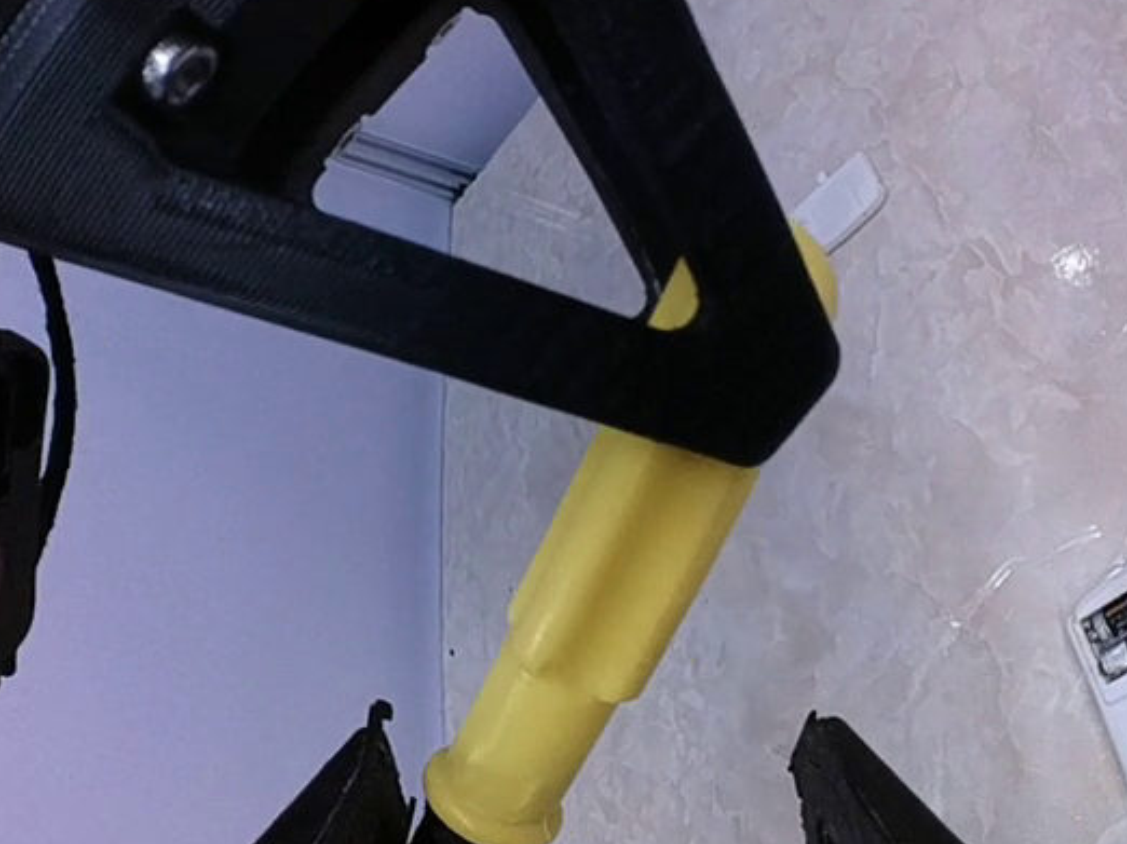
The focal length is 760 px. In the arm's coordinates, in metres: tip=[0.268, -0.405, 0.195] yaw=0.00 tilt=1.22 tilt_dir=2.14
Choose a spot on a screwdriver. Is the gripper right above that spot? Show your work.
Screwdriver: pixel (629, 536)
Where the gripper would land: (599, 760)
Error right in the picture ≈ 0.026 m
Error up in the picture ≈ 0.024 m
Picture right, in the arm's axes = (cos(yaw), sin(yaw)) = (cos(0.00), sin(0.00)) = (1.000, 0.000)
Picture up, in the arm's axes = (-sin(yaw), cos(yaw)) = (0.000, 1.000)
Move = error right × picture right + error up × picture up = 0.026 × (1.000, 0.000) + 0.024 × (0.000, 1.000) = (0.026, 0.024) m
Target = tip + move = (0.268, -0.405) + (0.026, 0.024) = (0.294, -0.381) m
Distance to move = √(0.026² + 0.024²) = 0.035 m
Lined up (within 0.02 m)? 0.035 ≥ 0.02, so no
